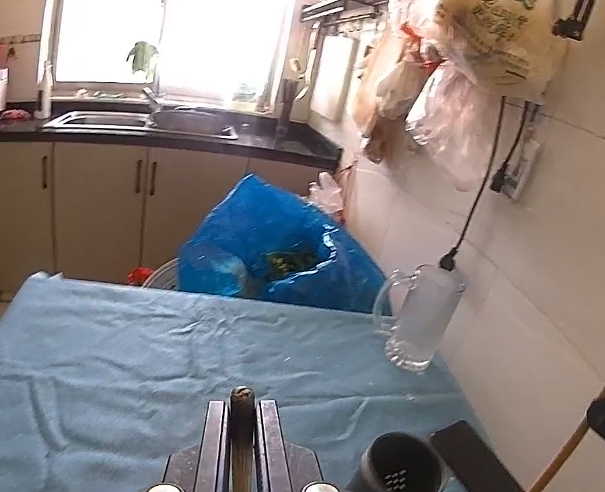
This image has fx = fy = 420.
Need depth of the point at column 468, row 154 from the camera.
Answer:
30.5 inches
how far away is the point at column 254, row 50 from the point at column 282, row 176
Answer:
32.3 inches
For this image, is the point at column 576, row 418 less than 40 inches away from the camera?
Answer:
yes
